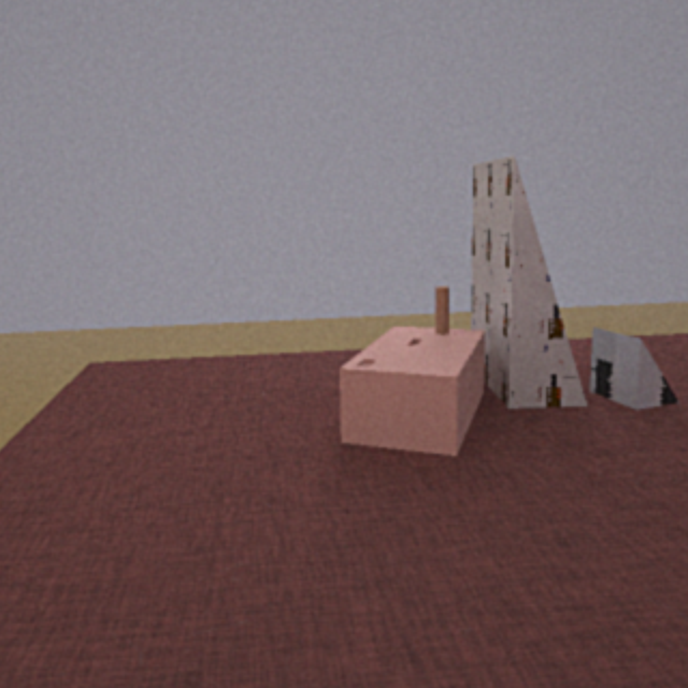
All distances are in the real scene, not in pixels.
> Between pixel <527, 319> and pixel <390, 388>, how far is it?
0.13 m.
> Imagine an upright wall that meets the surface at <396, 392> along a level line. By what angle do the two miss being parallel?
0°.
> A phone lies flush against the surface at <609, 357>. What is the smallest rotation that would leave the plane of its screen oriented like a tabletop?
90°.
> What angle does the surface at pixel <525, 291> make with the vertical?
0°.
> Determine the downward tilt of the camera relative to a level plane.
13°.
